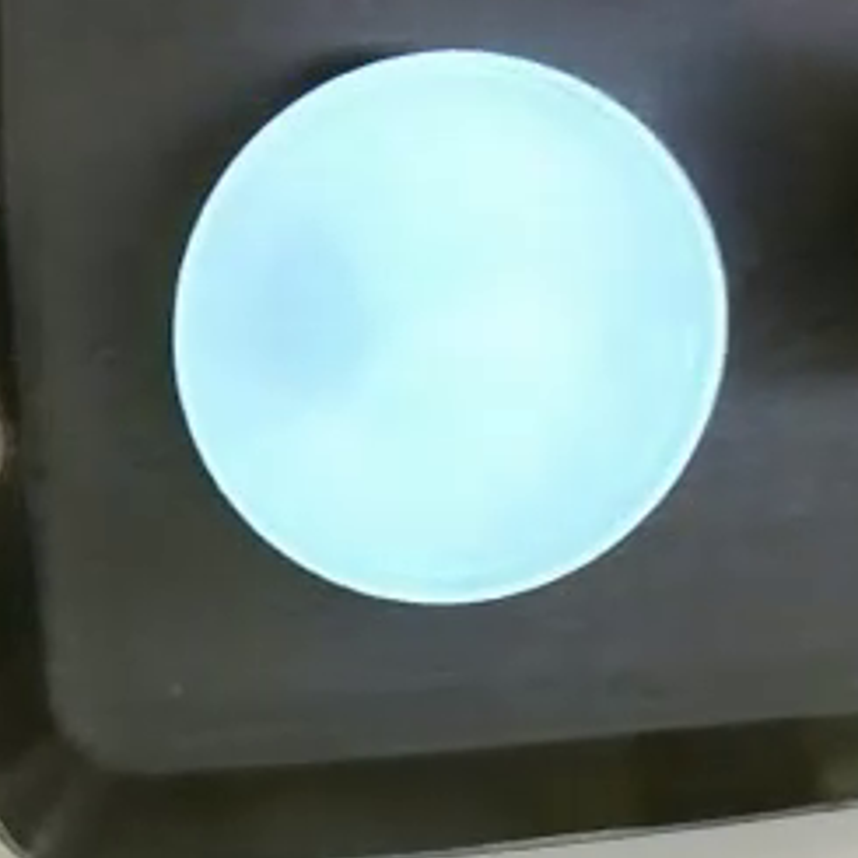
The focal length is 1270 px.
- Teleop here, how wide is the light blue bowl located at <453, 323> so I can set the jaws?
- Around 5.1 inches
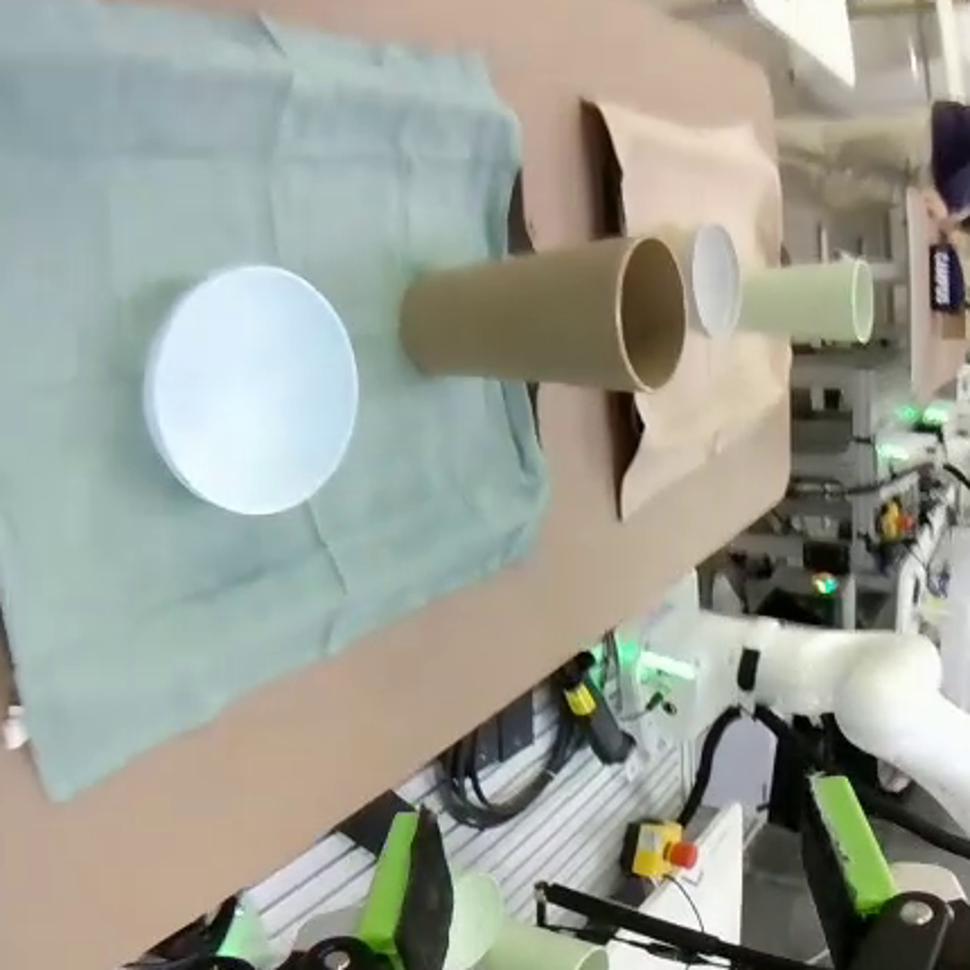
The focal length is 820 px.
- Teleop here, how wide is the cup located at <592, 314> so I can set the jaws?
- Around 2.9 inches
